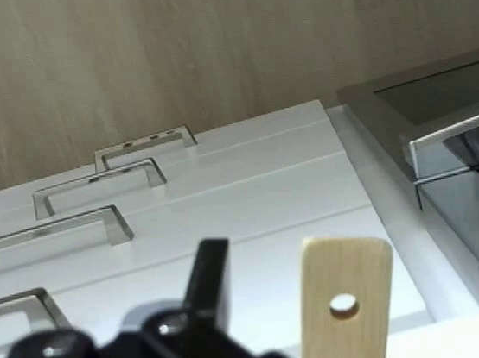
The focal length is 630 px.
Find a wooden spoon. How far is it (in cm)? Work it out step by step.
Position in the image: (347, 285)
Edges: (300, 319), (388, 323)
Span in the image = √((388 - 300)² + (323 - 319)²) = 88 px
Actual span ≈ 2.4 cm
Distance from the camera = focal length × actual span / span in the image = 630 × 2.4 / 88 = 17.2 cm
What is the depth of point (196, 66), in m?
1.118
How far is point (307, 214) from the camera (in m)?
0.455
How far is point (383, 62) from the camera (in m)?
1.115
